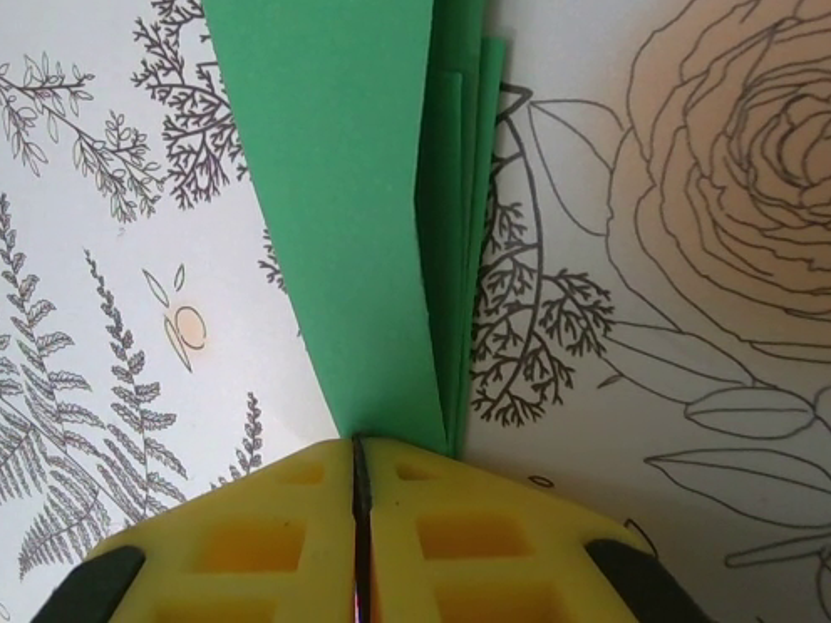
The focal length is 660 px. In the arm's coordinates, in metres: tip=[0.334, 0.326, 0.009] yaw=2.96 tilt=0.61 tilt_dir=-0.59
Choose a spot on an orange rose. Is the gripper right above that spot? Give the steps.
Orange rose: at (748, 225)
Where the gripper would land: (368, 466)
Error right in the picture ≈ 0.043 m
Error up in the picture ≈ 0.041 m
Picture right, in the arm's axes = (cos(yaw), sin(yaw)) = (cos(2.96), sin(2.96)) = (-0.984, 0.181)
Picture up, in the arm's axes = (-sin(yaw), cos(yaw)) = (-0.181, -0.984)
Move = error right × picture right + error up × picture up = 0.043 × (-0.984, 0.181) + 0.041 × (-0.181, -0.984) = (-0.050, -0.033) m
Goal = tip + move = (0.334, 0.326) + (-0.050, -0.033) = (0.284, 0.293) m
Distance to move = √((-0.050)² + (-0.033)²) = 0.060 m
Lined up (within 0.02 m)? 0.060 ≥ 0.02, so no
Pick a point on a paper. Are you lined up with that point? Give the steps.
Paper: at (681, 355)
Where the gripper would land: (368, 466)
Error right in the picture ≈ 0.039 m
Error up in the picture ≈ 0.026 m
Picture right, in the arm's axes = (cos(yaw), sin(yaw)) = (cos(2.96), sin(2.96)) = (-0.984, 0.181)
Picture up, in the arm's axes = (-sin(yaw), cos(yaw)) = (-0.181, -0.984)
Move = error right × picture right + error up × picture up = 0.039 × (-0.984, 0.181) + 0.026 × (-0.181, -0.984) = (-0.043, -0.019) m
Goal = tip + move = (0.334, 0.326) + (-0.043, -0.019) = (0.291, 0.307) m
Distance to move = √((-0.043)² + (-0.019)²) = 0.047 m
Lined up (within 0.02 m)? 0.047 ≥ 0.02, so no
